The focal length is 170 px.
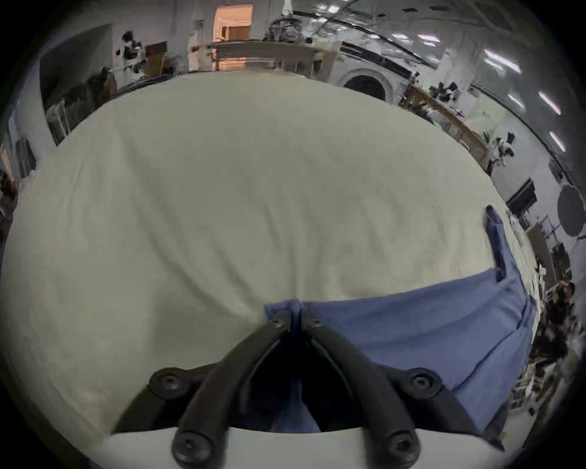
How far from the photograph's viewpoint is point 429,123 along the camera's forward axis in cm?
59.2
